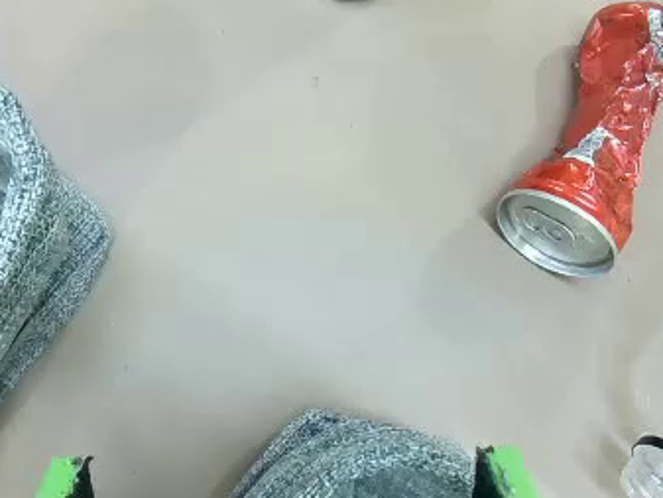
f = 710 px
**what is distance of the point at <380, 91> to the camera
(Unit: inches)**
11.6 inches

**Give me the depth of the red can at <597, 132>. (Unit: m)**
0.270 meters

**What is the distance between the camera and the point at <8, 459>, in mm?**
235 millimeters

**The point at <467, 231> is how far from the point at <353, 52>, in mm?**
90 millimeters

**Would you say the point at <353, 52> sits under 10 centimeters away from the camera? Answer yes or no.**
no

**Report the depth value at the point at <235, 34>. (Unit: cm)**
28.5 centimeters

